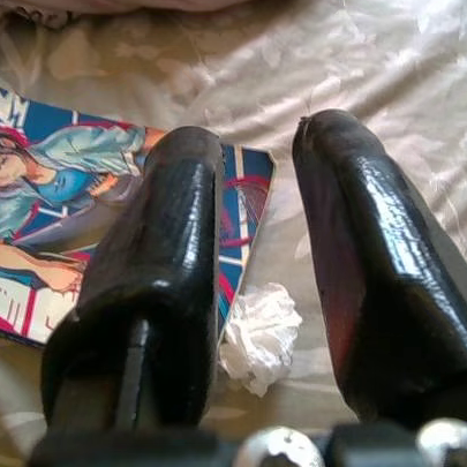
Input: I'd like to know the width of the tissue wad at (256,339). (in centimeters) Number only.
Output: 3.9
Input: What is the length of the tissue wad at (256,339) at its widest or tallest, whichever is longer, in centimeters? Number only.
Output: 6.0
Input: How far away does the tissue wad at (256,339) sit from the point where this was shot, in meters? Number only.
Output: 0.250
